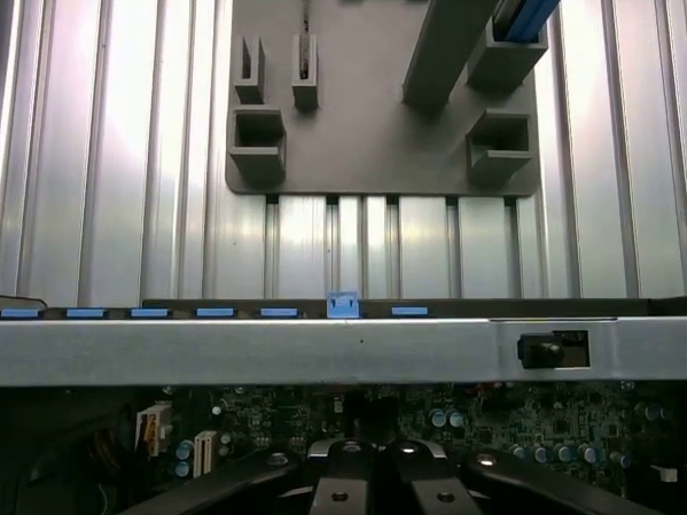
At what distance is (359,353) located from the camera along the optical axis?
11.8 cm

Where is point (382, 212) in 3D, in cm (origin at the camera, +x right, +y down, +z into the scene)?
(2.6, -2.9, 30.0)

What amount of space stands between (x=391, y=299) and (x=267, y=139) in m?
0.13

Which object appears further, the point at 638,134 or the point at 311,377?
the point at 638,134

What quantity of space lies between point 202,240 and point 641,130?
0.31 metres

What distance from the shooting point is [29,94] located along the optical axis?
305 mm

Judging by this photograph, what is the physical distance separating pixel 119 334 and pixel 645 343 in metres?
0.14

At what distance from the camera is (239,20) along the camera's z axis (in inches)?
12.32

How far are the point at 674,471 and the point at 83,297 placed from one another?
1.178ft

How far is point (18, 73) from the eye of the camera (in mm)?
307

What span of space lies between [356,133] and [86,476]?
24.3cm

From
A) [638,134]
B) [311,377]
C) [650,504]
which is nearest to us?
[311,377]

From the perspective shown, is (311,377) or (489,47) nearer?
(311,377)

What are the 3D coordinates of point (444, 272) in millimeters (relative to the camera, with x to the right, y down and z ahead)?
(66, 10, 294)

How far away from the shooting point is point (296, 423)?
0.26m

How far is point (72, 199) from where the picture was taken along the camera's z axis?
0.29 metres

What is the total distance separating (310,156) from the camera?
29.9cm

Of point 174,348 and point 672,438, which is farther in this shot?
point 672,438

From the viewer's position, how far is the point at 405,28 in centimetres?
31.6

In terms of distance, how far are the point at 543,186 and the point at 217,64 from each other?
0.785 ft

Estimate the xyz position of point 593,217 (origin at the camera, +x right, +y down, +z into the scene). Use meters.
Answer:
(0.169, -0.027, 0.303)

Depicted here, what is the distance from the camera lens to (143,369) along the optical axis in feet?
0.38

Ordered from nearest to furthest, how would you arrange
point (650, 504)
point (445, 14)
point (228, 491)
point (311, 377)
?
1. point (228, 491)
2. point (311, 377)
3. point (445, 14)
4. point (650, 504)
